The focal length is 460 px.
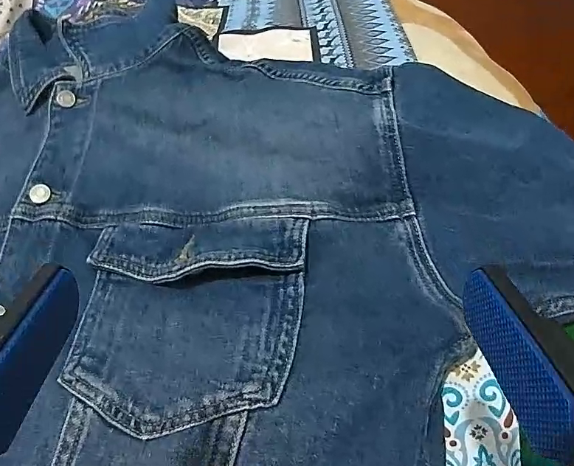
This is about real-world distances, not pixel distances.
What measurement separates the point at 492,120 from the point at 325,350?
0.666ft

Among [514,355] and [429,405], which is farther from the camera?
[429,405]

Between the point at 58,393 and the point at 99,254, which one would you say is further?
the point at 99,254

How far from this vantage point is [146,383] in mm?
199

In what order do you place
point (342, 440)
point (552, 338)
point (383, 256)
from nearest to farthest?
point (552, 338), point (342, 440), point (383, 256)

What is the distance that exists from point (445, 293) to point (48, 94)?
0.352 m

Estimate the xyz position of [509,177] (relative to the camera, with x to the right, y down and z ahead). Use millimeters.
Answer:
(145, -31, 271)

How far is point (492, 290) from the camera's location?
99 mm

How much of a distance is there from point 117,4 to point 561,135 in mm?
476

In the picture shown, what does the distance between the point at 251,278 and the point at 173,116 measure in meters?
0.156

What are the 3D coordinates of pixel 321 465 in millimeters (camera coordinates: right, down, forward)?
(14, 94, 165)

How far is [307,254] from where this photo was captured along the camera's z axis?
258 millimetres

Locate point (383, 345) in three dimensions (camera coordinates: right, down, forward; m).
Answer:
(0.045, 0.054, 0.207)

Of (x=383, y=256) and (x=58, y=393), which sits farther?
(x=383, y=256)

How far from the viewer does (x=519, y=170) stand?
275 mm

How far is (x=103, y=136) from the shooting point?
1.081 feet

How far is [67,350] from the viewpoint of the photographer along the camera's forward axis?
217mm

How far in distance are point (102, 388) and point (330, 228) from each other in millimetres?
154

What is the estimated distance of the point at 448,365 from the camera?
0.200m

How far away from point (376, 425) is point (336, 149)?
17.9 centimetres

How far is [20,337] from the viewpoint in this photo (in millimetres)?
78

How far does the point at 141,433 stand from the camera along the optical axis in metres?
0.174

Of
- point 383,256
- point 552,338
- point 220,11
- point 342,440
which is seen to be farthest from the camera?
point 220,11
